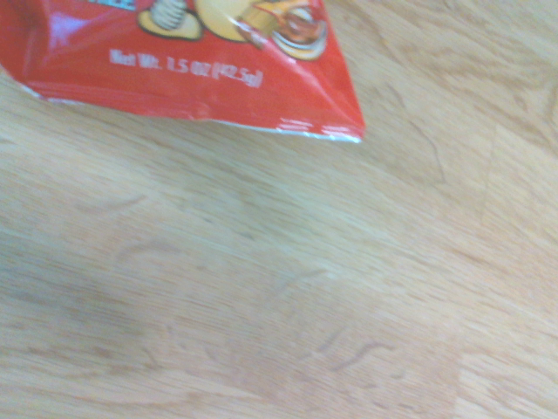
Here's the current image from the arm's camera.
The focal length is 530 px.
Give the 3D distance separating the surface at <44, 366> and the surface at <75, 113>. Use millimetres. 81 millimetres
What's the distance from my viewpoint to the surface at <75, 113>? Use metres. Somewhere near 0.178 metres.
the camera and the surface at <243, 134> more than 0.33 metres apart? No
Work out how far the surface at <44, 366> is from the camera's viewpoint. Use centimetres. About 16.2 centimetres.
